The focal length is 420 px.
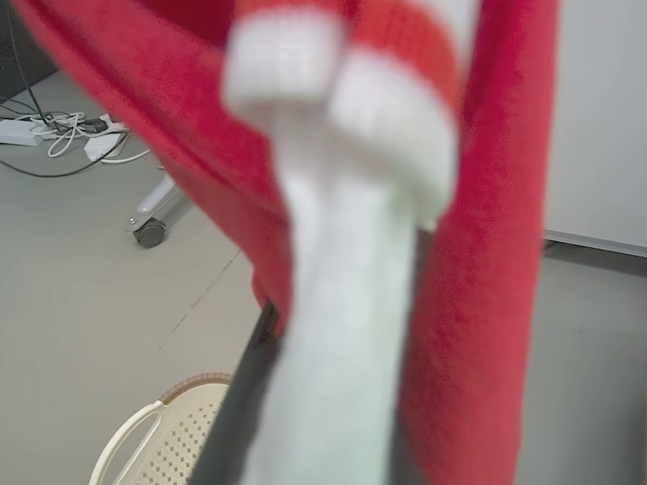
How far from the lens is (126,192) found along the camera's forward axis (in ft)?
3.313

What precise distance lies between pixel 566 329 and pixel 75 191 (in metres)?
1.106

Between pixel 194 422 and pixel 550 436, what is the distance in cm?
44.5

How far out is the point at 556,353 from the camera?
60.6cm

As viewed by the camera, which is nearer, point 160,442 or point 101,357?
point 160,442

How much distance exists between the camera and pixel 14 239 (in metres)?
0.916

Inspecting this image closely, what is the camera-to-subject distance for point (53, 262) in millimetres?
848

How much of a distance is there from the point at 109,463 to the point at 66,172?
0.955 metres

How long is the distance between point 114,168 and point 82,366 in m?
0.621

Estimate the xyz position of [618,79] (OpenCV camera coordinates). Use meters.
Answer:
(0.354, -0.196, 0.506)

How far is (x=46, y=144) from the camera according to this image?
4.047 feet

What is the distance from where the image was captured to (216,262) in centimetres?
80.5

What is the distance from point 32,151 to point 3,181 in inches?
5.88

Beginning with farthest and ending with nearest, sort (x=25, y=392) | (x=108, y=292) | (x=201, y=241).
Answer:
(x=201, y=241), (x=108, y=292), (x=25, y=392)

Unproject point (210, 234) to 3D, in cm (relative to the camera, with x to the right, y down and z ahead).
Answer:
(-23.4, -1.6, 86.1)

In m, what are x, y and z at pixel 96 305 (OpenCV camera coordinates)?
(-0.419, 0.116, 0.749)

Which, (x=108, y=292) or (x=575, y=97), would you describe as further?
(x=108, y=292)

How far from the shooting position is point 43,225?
94.4cm

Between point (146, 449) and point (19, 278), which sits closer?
point (146, 449)

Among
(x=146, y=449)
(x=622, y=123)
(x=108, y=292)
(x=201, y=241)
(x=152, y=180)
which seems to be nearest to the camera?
(x=146, y=449)

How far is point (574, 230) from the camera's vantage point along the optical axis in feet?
2.166

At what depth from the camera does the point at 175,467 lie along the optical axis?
46.8 cm

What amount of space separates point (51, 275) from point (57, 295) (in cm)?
6.5
